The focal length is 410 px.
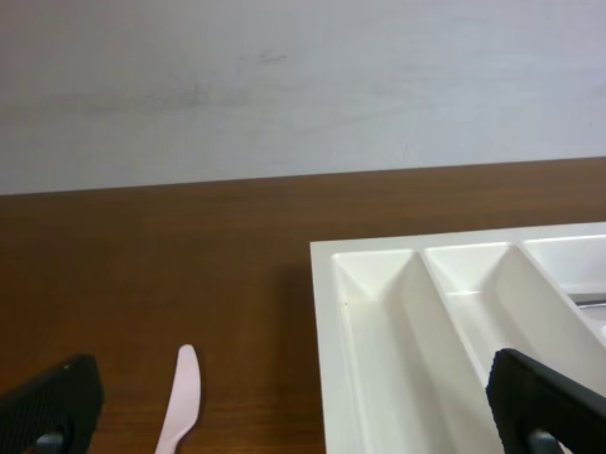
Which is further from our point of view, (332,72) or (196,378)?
(332,72)

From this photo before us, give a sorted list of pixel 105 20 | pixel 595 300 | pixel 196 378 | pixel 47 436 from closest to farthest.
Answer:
pixel 47 436 < pixel 196 378 < pixel 595 300 < pixel 105 20

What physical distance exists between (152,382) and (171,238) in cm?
21.3

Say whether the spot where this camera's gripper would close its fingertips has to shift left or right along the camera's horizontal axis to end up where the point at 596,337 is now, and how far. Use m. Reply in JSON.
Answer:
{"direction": "right", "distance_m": 0.183}

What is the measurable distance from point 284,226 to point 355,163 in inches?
7.15

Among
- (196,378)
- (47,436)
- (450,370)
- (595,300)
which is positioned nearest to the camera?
(47,436)

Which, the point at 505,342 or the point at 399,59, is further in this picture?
the point at 399,59

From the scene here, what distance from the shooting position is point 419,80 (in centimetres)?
55.5

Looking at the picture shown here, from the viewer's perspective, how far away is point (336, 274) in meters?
0.329

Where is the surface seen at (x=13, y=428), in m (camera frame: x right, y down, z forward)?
(-0.048, 0.033, 0.066)

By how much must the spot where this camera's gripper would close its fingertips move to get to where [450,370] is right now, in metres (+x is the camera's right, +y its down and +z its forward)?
(0.103, 0.065, 0.188)

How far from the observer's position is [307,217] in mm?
511

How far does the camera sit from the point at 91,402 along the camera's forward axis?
9.1 cm

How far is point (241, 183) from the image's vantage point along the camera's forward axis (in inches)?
24.15

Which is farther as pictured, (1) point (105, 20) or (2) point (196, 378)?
(1) point (105, 20)

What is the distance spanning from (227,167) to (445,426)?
1.514 ft

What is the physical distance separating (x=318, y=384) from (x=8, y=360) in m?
0.259

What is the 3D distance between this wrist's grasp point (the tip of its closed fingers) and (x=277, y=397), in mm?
212

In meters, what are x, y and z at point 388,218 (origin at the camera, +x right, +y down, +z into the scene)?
(0.102, -0.010, 0.494)

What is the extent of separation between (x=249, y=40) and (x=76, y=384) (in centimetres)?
52.2

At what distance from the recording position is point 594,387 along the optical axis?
0.247 metres

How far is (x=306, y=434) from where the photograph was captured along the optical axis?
0.263 meters

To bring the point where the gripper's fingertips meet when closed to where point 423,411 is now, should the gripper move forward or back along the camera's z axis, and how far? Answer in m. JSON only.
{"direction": "forward", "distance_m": 0.178}

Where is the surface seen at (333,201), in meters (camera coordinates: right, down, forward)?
(0.040, -0.034, 0.544)

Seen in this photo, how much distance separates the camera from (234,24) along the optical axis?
0.519 m

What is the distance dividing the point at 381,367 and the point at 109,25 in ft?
1.707

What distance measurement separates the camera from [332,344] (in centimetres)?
26.0
